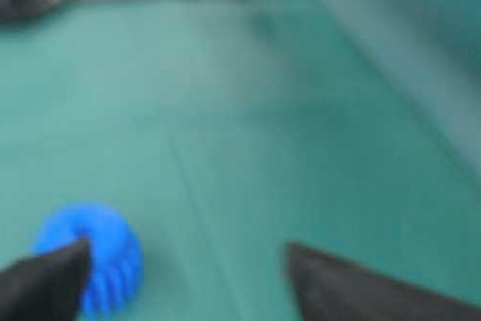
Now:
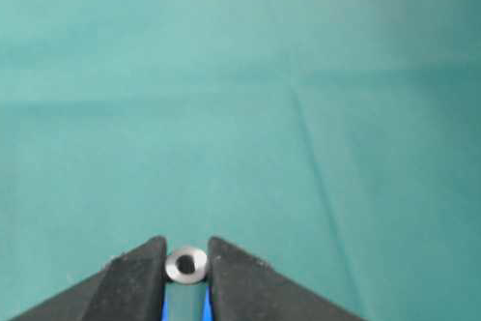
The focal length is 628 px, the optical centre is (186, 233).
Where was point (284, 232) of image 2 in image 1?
[159, 205]
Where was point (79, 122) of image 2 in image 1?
[16, 153]
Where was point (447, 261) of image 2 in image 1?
[268, 213]
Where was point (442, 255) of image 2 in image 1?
[265, 210]
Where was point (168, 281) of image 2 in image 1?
moved
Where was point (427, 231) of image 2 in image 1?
[255, 197]
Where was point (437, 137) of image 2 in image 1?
[262, 145]
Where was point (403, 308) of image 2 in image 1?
[239, 241]
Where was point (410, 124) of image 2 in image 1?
[244, 139]
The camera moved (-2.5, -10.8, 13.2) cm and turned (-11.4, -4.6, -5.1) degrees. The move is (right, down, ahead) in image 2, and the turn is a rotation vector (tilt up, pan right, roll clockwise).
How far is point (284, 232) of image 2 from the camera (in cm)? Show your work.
In image 1: (159, 205)
Lens distortion: small
With the camera's turn undone = (159, 205) rotated by (11.4, 4.6, 5.1) degrees = (218, 77)
Parallax in y = 77 - 232 = -155 px
Pixels from centre = 77 - 233 = -156 px
Depth = (focal length × move down - pixels from centre × move ahead) / parallax = (628 × (-10.8) - (-156) × 13.2) / (-155) = (-6782.4 - (-2059.2)) / (-155) = -4723.2 / (-155) = 30.5 cm
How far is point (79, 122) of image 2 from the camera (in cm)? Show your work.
In image 1: (16, 153)
Lens distortion: small
With the camera's turn undone = (16, 153) rotated by (11.4, 4.6, 5.1) degrees = (76, 10)
Parallax in y = 10 - 122 = -112 px
Pixels from centre = 10 - 233 = -223 px
Depth = (focal length × move down - pixels from centre × move ahead) / parallax = (628 × (-10.8) - (-223) × 13.2) / (-112) = (-6782.4 - (-2943.6)) / (-112) = -3838.8 / (-112) = 34.3 cm
